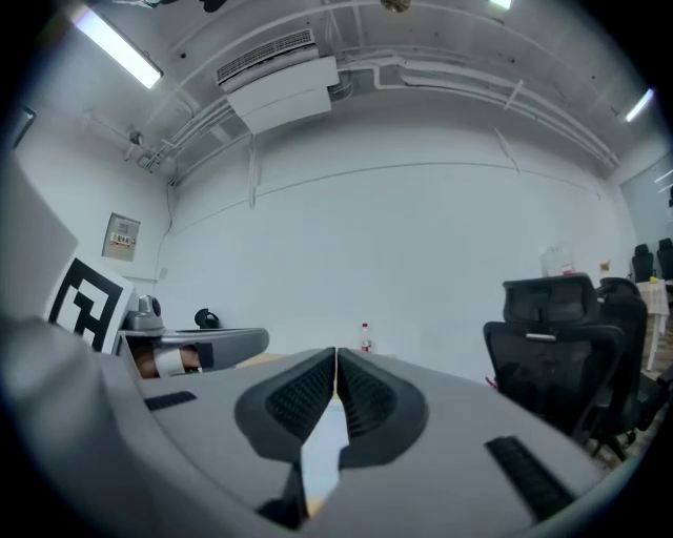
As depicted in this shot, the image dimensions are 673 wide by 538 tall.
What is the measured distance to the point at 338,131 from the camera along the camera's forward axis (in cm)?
126.9

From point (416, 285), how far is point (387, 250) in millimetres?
301

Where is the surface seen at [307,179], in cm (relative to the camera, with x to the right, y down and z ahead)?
(-26.7, -76.4, 123.3)

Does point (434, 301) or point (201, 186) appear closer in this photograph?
point (434, 301)

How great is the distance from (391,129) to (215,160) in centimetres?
220.2

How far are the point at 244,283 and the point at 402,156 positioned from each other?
1.703 m

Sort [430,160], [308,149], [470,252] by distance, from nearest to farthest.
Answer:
1. [470,252]
2. [430,160]
3. [308,149]

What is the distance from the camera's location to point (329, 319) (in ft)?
3.430

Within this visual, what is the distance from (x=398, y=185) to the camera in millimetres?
1086

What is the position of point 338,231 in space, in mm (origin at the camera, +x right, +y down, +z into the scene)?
(-6, -265, 1118)

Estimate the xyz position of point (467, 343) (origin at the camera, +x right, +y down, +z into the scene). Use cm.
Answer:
(86.6, 50.4, 83.6)

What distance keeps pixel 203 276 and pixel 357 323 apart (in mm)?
1544

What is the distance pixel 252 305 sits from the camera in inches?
45.94

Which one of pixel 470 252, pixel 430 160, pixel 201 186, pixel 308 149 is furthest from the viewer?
pixel 201 186

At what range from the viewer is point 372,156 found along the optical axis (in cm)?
116.0

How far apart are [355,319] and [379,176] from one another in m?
1.095

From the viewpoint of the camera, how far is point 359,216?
1105mm

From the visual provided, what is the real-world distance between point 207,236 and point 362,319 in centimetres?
171.7

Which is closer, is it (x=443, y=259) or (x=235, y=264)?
(x=443, y=259)

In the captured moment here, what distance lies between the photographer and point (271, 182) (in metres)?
1.305

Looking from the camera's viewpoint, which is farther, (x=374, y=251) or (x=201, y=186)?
(x=201, y=186)

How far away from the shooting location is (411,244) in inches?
39.83

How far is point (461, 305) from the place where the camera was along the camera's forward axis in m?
0.889
